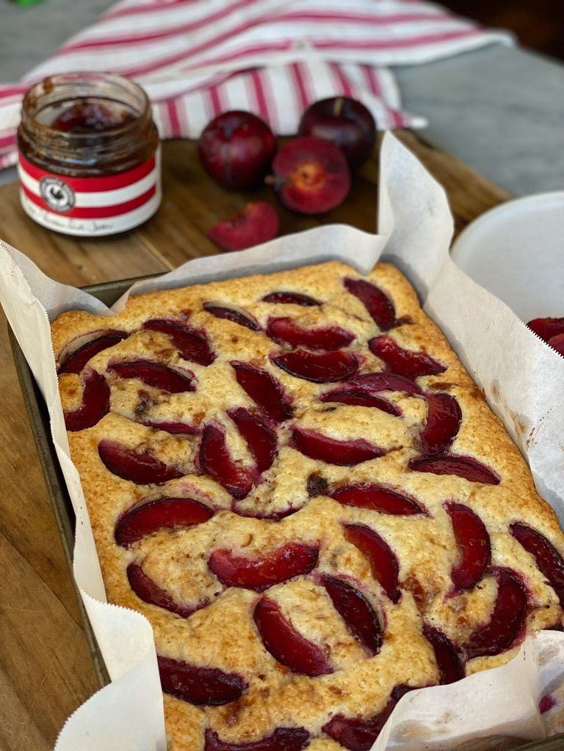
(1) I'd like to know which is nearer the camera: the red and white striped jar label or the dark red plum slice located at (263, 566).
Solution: dark red plum slice
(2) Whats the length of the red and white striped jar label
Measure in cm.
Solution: 7.6
